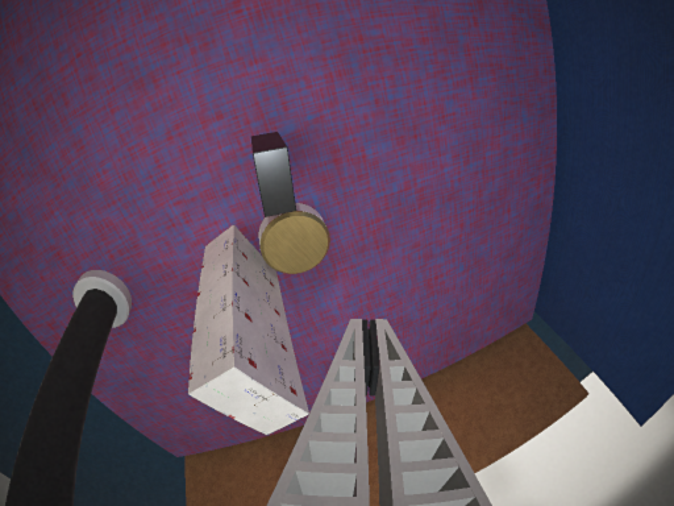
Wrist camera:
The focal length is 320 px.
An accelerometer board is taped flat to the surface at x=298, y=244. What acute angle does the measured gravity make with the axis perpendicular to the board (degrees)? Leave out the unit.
0

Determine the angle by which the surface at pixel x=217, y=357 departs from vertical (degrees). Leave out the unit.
0

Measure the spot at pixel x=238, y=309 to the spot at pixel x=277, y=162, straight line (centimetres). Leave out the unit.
12.7

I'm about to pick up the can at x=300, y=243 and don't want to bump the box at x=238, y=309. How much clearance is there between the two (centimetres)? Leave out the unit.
0.7

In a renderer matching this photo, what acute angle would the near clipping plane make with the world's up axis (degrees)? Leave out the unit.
56

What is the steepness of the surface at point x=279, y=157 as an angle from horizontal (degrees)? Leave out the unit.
0

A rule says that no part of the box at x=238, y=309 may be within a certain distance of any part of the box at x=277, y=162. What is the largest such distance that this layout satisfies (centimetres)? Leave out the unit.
5.7

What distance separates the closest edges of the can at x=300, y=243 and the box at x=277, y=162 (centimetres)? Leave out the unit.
2.6

